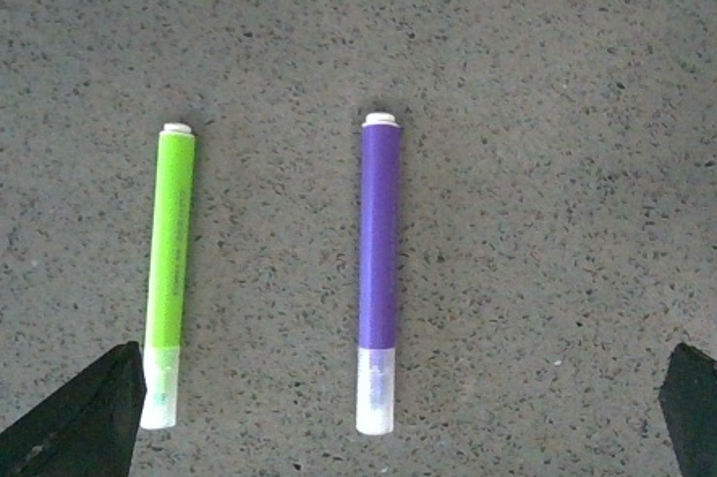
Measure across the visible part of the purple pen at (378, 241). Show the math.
Actual size ≈ 13.2 cm
Edge pixels: (374, 434), (382, 114)
Apparent size = √((382 - 374)² + (434 - 114)²) = 320 px
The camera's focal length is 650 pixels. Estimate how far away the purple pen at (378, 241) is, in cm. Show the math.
Depth = focal length · actual size / apparent size = 650 · 13.2 / 320 = 26.8 cm
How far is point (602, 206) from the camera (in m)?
0.266
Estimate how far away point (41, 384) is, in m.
0.293
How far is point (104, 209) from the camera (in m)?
0.294
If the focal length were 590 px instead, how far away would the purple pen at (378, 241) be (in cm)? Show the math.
Depth = focal length · actual size / apparent size = 590 · 13.2 / 320 = 24.3 cm
